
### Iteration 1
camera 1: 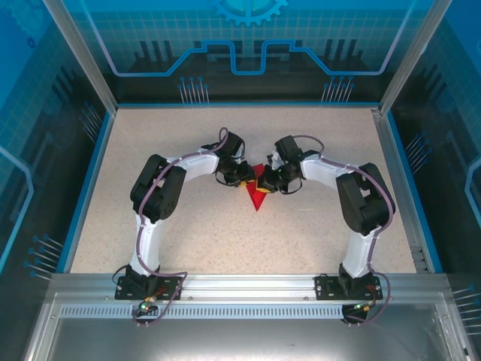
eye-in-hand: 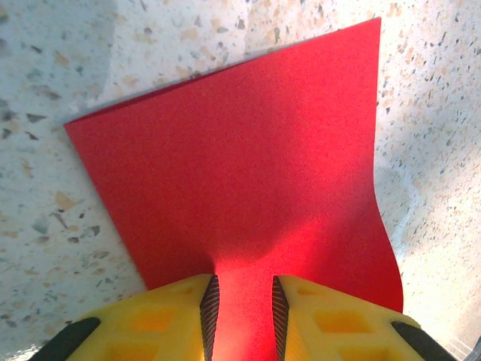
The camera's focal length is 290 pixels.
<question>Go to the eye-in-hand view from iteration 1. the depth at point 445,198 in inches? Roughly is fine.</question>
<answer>Roughly 7 inches.</answer>
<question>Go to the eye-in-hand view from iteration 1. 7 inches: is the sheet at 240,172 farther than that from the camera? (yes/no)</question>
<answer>No</answer>

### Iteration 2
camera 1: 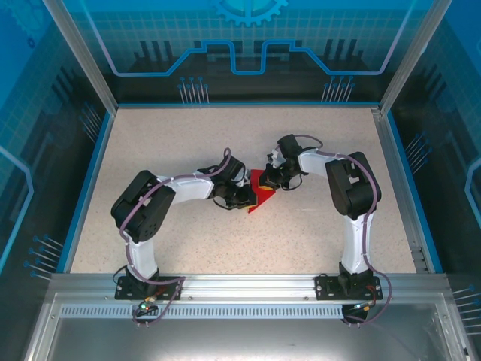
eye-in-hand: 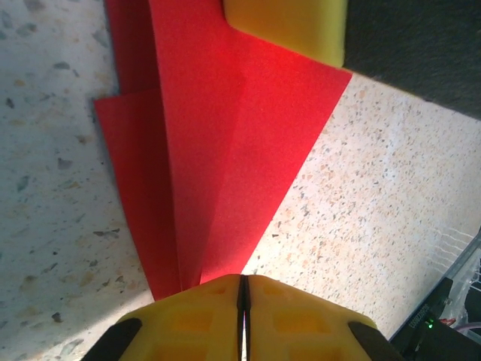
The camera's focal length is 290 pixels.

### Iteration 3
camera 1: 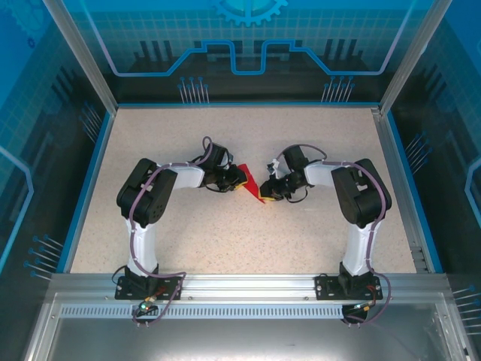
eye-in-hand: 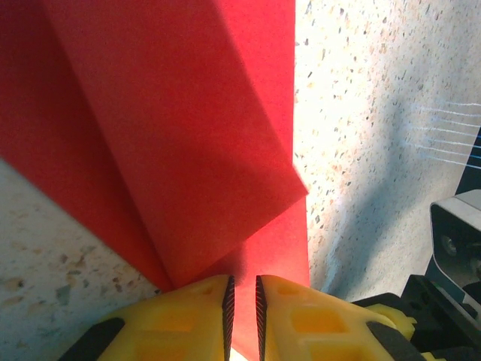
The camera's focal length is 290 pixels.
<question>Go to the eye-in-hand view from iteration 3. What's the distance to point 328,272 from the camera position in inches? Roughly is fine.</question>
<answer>Around 6 inches.</answer>
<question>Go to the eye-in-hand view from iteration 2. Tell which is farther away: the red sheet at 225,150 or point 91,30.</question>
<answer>The red sheet at 225,150 lies farther out.</answer>
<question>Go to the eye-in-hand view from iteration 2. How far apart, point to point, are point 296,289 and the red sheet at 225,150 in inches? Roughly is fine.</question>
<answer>Around 2 inches, point to point.</answer>
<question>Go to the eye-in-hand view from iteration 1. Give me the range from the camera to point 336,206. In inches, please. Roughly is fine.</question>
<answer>5 inches or so.</answer>
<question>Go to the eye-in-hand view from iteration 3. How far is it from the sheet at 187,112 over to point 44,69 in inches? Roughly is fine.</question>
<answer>roughly 1 inch</answer>
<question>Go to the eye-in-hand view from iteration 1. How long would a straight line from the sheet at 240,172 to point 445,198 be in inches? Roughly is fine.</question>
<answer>Somewhere around 6 inches.</answer>
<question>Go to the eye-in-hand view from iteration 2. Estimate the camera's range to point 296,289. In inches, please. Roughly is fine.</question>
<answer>Roughly 3 inches.</answer>
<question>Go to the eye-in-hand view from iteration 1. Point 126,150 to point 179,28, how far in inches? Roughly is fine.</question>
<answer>About 1 inch apart.</answer>
